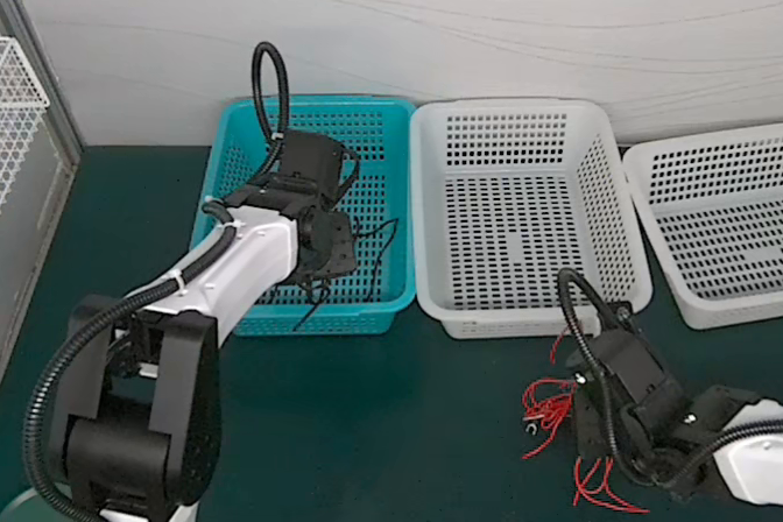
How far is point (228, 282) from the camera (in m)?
0.614
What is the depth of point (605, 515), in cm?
90.4
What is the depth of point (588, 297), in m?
0.795
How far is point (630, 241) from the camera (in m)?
1.019
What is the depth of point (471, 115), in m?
1.162
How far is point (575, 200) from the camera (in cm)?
117.8
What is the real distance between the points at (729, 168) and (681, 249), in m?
0.121
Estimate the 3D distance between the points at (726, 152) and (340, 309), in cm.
50.8
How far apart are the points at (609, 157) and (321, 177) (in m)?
0.442
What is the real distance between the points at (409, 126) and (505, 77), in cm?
16.6
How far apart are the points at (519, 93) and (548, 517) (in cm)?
57.9
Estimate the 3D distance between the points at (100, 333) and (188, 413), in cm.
7.6
